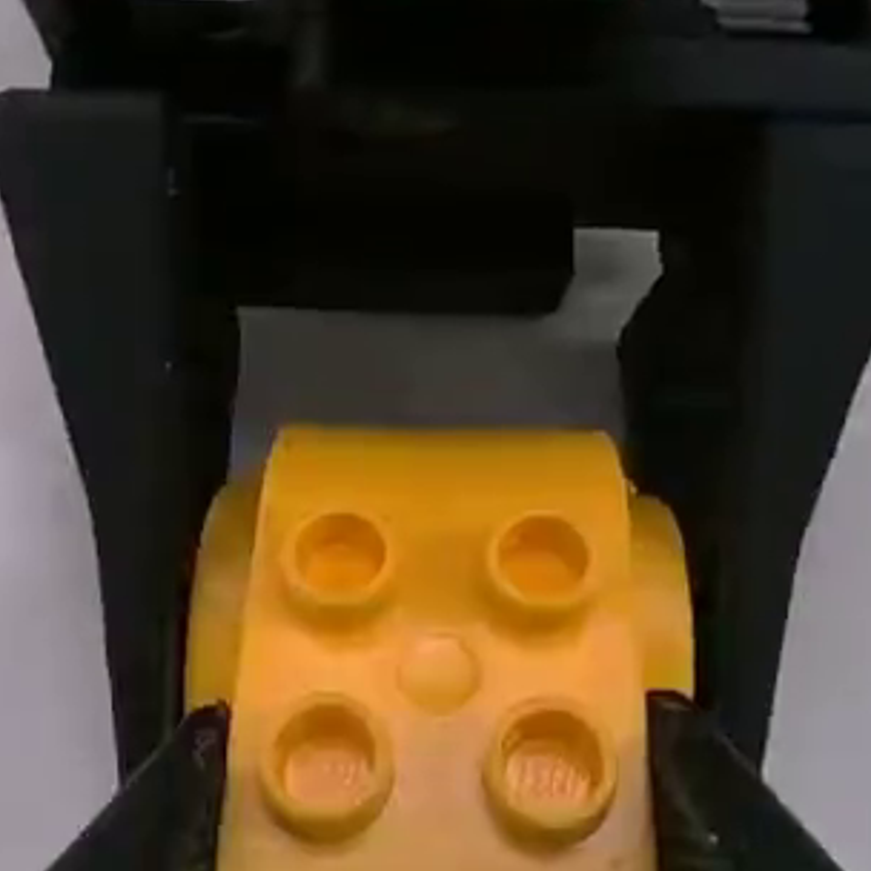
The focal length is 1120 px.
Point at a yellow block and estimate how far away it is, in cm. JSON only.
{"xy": [439, 617], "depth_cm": 9.0}
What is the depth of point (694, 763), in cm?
7.8
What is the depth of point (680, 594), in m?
0.10
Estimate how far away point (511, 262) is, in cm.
16.5
